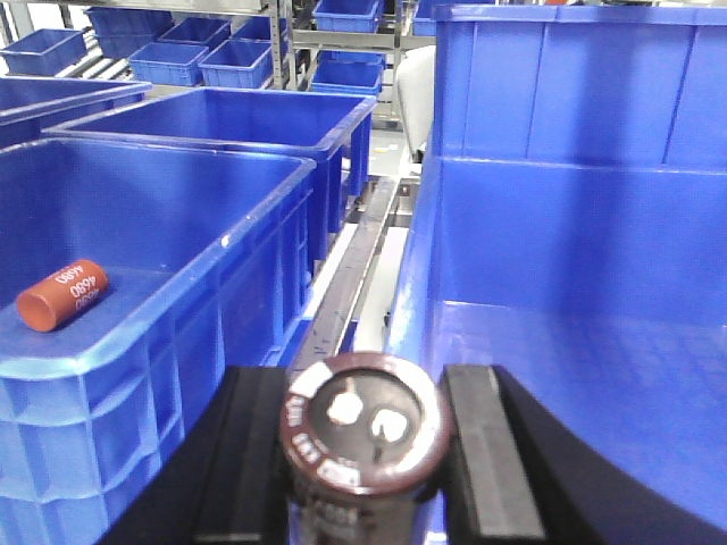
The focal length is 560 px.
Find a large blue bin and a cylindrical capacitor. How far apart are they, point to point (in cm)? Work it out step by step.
Large blue bin: pixel (311, 125), depth ≈ 98.1 cm
Cylindrical capacitor: pixel (365, 419), depth ≈ 9.2 cm
Difference across the image ≈ 26.2 cm
Depth difference = 98.1 − 9.2 = 88.9 cm
Distance = √(difference across the image² + depth difference²) = √(26.2² + 88.9²) = 92.7 cm
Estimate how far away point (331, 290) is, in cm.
60.9
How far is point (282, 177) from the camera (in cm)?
60.3
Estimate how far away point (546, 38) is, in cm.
51.0
